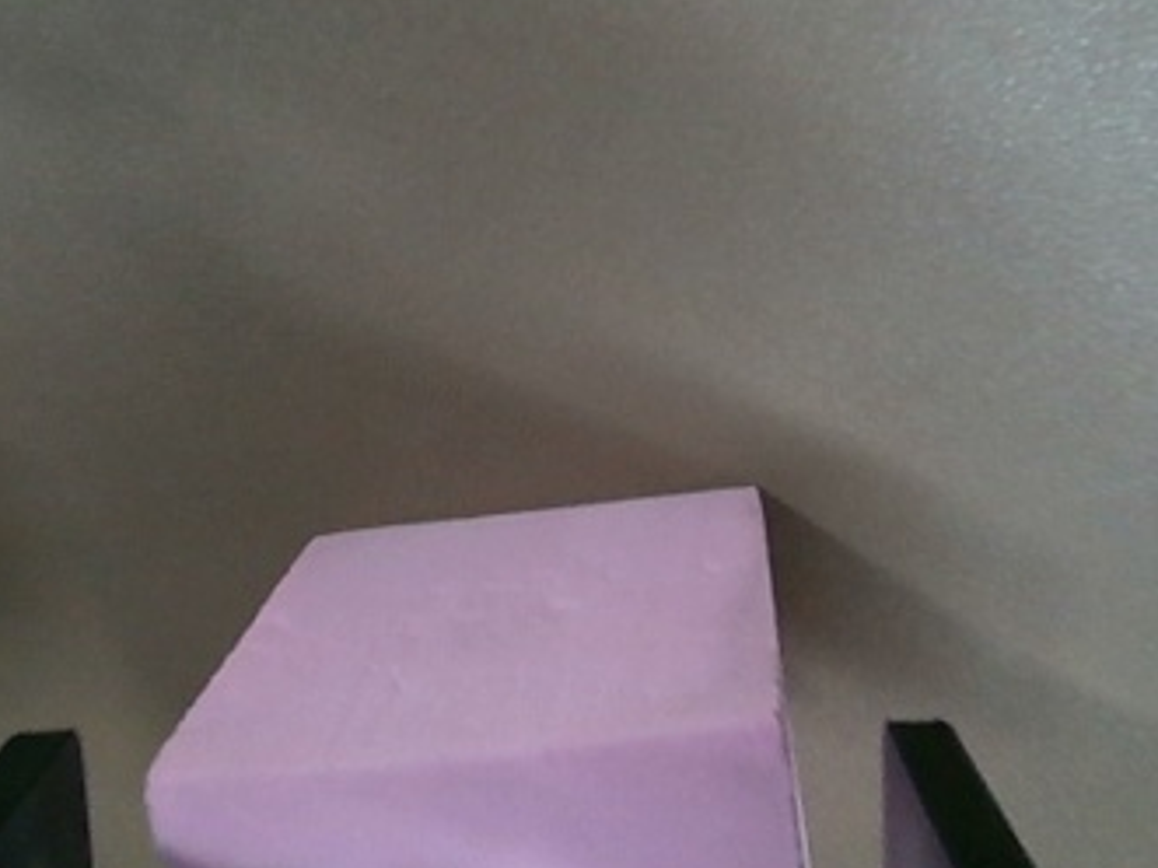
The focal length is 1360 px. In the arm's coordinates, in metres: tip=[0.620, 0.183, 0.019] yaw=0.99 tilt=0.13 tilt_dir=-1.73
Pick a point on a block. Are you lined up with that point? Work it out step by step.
Block: at (502, 789)
Spot straight below the gripper: (489, 743)
Offset right in the picture: about 0.009 m
Offset up in the picture: about 0.019 m (measured in the arm's xy plane; from this camera angle, the point appears below the landing spot)
Picture right, in the arm's axes = (cos(yaw), sin(yaw)) = (cos(0.99), sin(0.99)) = (0.549, 0.836)
Picture up, in the arm's axes = (-sin(yaw), cos(yaw)) = (-0.836, 0.549)
Move = offset right * picture right + offset up * picture up = 0.009 * (0.549, 0.836) + 0.019 * (-0.836, 0.549) = (-0.011, 0.018) m
Goal = tip + move = (0.620, 0.183) + (-0.011, 0.018) = (0.609, 0.201) m
Length of the move = sqrt((-0.011)^2 + 0.018^2) = 0.021 m
Lined up (within 0.02 m)? 0.021 >= 0.02, so no
